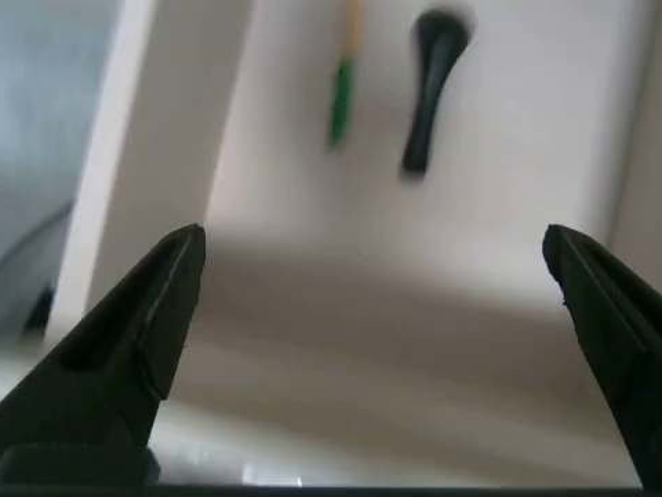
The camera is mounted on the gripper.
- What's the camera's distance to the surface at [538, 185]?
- Roughly 36.0 cm.
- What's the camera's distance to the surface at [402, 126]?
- Roughly 36.6 cm.
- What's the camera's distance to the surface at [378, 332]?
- Roughly 37.5 cm.
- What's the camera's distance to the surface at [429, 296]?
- Roughly 37.0 cm.
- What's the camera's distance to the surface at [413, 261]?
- Roughly 37.3 cm.
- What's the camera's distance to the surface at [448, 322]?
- Roughly 36.8 cm.
